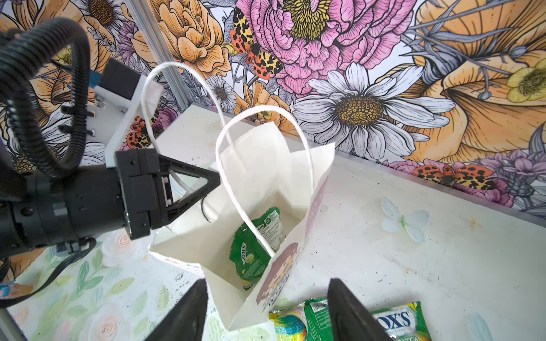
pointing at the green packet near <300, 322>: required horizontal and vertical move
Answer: Translate 0.055 metres right and 0.274 metres down.
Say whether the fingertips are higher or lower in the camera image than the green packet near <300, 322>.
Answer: The fingertips are higher in the camera image.
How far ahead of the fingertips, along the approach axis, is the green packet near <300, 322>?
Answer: Something like 0.133 metres.
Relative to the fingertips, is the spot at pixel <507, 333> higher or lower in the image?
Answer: In the image, the spot at pixel <507, 333> appears lower than the fingertips.
